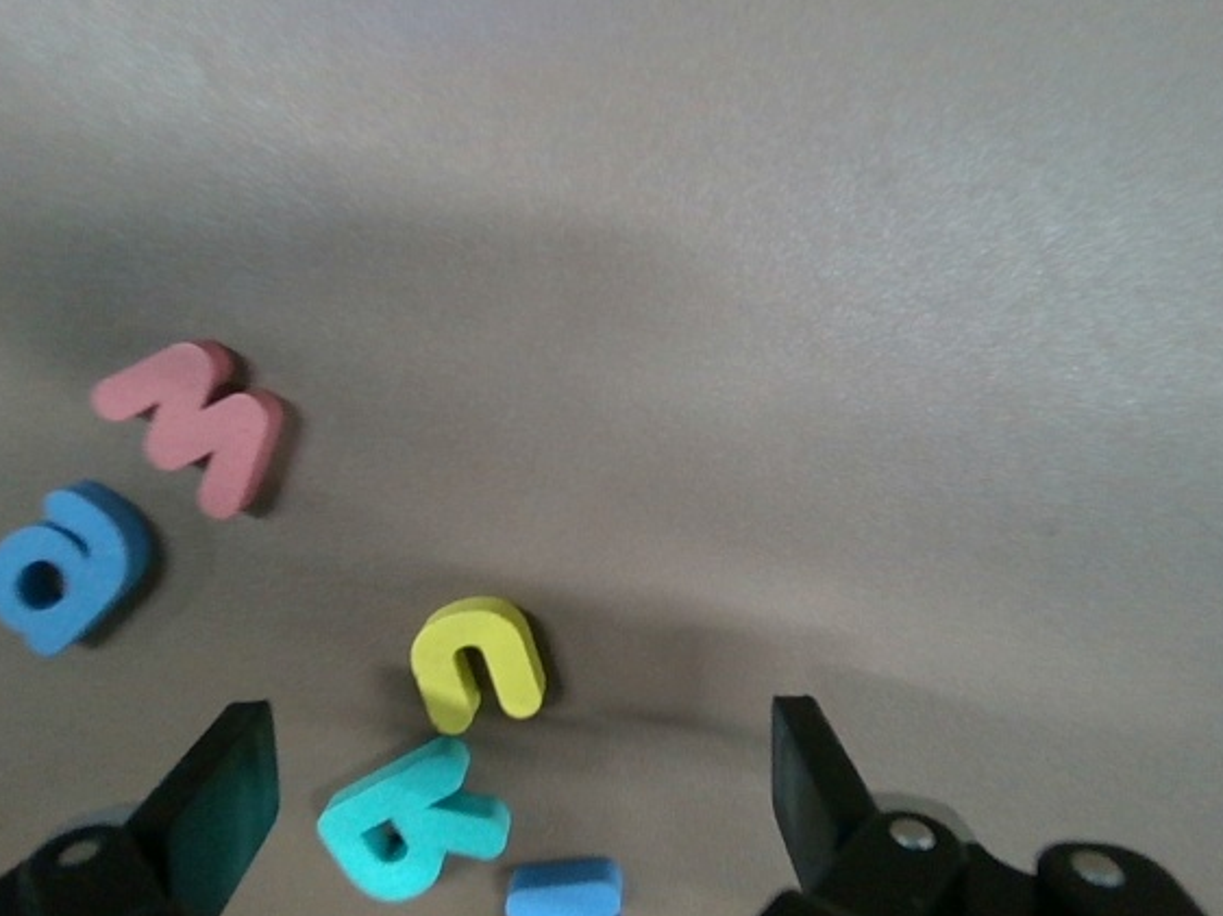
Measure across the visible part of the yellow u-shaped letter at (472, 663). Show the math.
Actual size: about 2.5 cm
Edge pixels: (414, 678), (535, 648)
Apparent size = sqrt((535 - 414)^2 + (678 - 648)^2) = 125 px
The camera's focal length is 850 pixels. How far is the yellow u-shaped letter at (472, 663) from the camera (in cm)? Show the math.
Depth = focal length * actual size / apparent size = 850 * 2.5 / 125 = 17.0 cm
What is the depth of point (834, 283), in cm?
15.6
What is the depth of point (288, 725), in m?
0.178
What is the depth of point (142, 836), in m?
0.112
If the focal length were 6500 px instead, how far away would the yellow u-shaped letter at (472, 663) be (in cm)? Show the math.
Depth = focal length * actual size / apparent size = 6500 * 2.5 / 125 = 130.0 cm
